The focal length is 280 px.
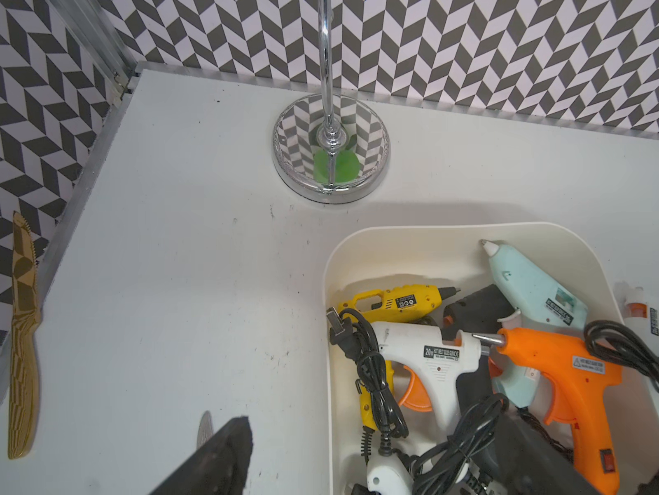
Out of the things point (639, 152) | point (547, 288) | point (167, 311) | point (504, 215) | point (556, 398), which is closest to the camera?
point (556, 398)

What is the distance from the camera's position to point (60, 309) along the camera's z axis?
0.977ft

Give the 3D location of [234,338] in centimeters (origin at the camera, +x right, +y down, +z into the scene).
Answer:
(-9.5, 8.7, 28.6)

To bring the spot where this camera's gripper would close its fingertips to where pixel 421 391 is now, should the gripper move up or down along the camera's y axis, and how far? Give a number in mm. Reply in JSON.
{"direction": "down", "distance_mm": 63}

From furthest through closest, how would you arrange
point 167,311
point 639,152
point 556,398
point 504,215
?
point 639,152 → point 504,215 → point 167,311 → point 556,398

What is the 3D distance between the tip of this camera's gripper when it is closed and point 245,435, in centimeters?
3.4

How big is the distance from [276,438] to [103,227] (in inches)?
11.32

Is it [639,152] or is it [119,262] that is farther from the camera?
[639,152]

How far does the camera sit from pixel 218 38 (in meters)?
0.403

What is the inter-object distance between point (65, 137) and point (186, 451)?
374mm

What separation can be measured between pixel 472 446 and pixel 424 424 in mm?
62

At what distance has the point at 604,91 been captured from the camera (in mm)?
386

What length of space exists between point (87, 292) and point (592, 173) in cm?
66.1

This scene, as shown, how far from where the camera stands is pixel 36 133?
0.346m

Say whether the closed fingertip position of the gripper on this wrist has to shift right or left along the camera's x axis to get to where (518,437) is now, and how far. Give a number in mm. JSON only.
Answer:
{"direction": "right", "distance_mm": 45}

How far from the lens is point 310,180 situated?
34.7 cm

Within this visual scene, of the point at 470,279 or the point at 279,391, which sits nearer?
the point at 279,391

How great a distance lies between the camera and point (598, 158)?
39.6 cm

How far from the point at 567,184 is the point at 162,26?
1.962ft

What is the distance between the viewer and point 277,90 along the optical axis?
42.7 cm

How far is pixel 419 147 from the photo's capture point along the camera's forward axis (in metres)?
0.394

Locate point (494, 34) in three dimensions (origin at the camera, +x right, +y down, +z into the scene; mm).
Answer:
(216, -259, 353)

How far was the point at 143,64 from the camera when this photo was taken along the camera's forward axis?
43.9cm

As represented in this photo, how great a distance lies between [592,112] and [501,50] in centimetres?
19.1

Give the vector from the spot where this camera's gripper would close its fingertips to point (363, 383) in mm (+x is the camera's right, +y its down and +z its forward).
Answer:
(22, 55, 138)

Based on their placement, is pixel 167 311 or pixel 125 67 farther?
pixel 125 67

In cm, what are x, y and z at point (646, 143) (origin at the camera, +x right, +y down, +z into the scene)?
(51.4, -15.9, 41.4)
